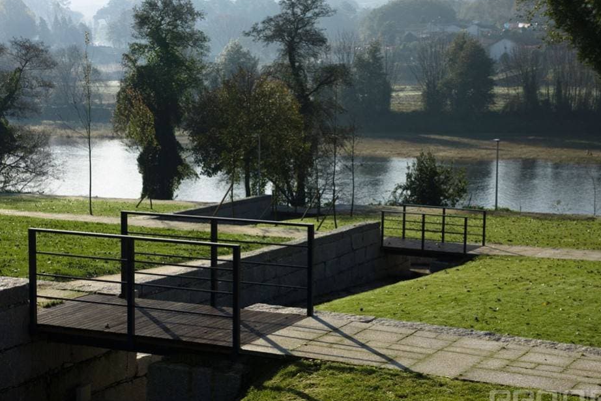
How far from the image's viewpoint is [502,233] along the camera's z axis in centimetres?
2172

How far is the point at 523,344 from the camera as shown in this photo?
844 centimetres

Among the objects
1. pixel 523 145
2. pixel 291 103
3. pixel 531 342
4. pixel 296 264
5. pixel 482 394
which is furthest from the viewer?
pixel 523 145

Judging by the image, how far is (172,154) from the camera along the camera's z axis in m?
45.1

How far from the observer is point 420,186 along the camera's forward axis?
33612 millimetres

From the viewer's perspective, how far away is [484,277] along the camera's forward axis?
47.2 ft

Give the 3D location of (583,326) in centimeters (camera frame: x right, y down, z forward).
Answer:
(307, 137, 976)

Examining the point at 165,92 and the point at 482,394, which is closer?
the point at 482,394

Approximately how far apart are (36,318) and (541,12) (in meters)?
14.8

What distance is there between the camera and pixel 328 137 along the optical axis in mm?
42457

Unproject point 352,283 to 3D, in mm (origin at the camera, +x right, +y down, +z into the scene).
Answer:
(997, 1605, 17229)

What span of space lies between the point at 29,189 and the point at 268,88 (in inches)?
781

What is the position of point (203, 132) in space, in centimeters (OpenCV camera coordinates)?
(-503, -355, 4642)

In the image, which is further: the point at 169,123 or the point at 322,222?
the point at 169,123

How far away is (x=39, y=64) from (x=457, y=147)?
40162 millimetres

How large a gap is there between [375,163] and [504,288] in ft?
177

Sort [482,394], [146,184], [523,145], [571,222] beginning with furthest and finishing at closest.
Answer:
1. [523,145]
2. [146,184]
3. [571,222]
4. [482,394]

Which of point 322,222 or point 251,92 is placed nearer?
point 322,222

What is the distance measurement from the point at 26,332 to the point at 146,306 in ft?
4.09

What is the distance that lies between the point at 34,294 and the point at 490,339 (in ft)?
14.4

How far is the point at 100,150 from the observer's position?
73.1 metres

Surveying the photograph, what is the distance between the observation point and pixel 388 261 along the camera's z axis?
1889cm

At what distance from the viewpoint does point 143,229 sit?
57.9ft
